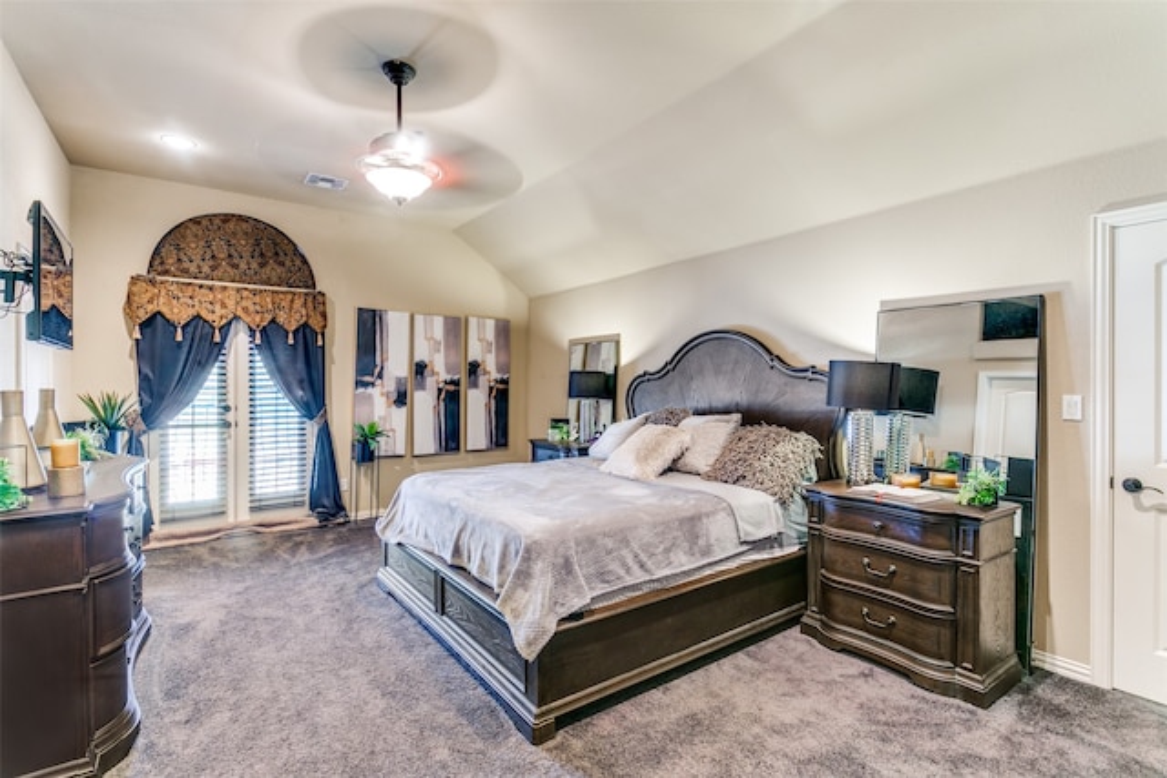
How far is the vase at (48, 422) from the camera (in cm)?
249.4
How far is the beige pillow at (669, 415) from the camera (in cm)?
450.8
